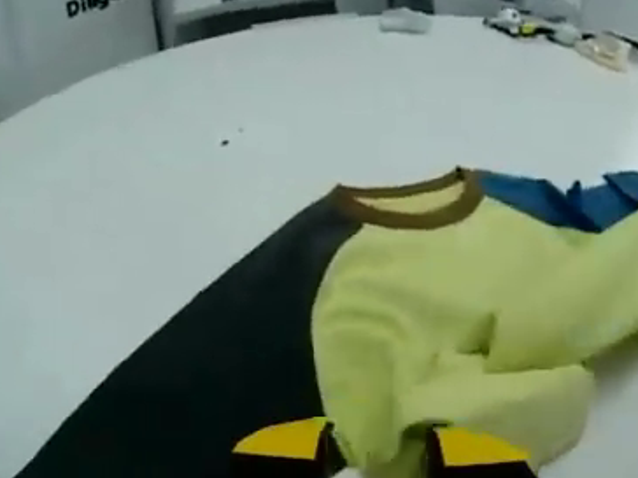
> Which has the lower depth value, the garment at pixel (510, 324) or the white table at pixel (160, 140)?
The garment
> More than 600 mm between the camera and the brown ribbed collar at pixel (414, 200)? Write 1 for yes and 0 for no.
0
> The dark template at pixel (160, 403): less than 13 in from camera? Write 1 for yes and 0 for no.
1
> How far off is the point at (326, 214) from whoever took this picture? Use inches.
11.6 in
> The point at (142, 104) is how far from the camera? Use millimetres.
519 mm
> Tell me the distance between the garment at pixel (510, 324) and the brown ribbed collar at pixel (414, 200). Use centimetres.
15.4 cm
